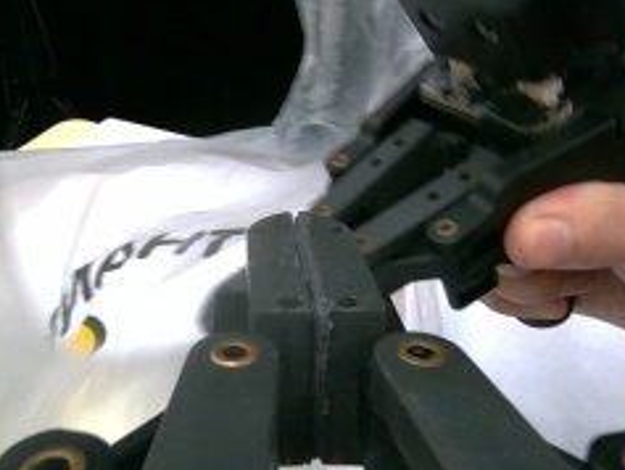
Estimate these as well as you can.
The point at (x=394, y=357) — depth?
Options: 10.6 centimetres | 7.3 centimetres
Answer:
7.3 centimetres
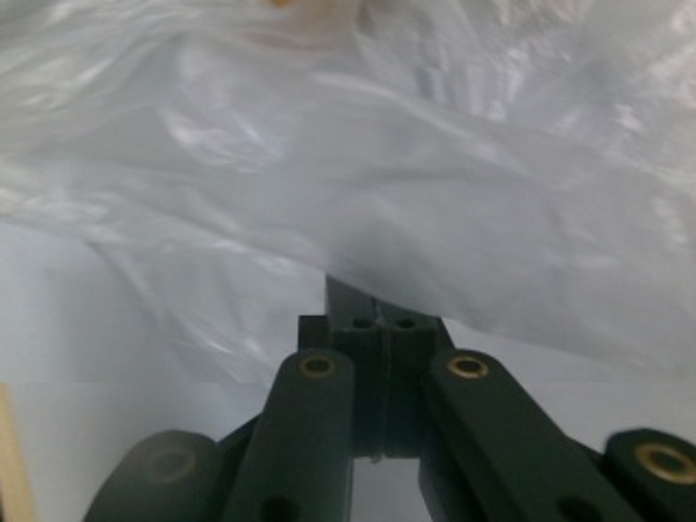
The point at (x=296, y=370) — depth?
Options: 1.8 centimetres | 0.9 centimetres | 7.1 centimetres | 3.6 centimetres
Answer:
7.1 centimetres
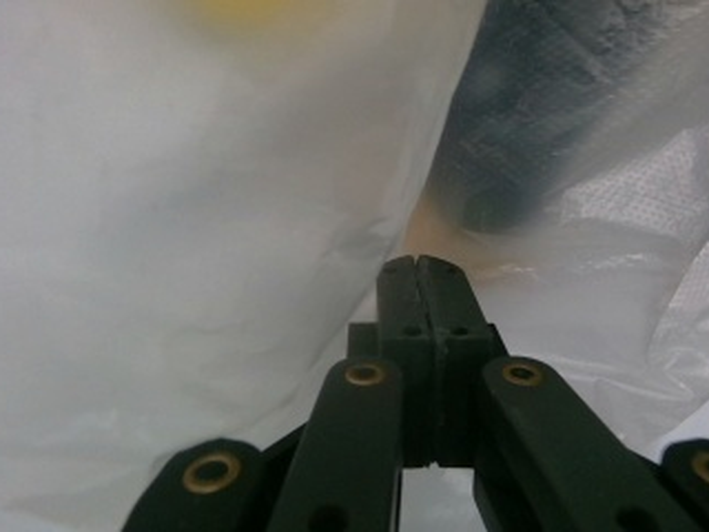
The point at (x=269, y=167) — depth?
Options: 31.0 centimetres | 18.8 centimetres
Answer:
18.8 centimetres
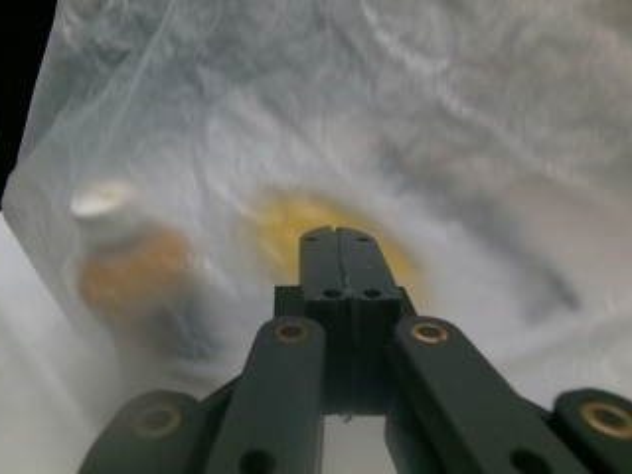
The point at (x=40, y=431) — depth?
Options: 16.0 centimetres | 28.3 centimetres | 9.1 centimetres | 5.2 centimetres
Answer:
28.3 centimetres
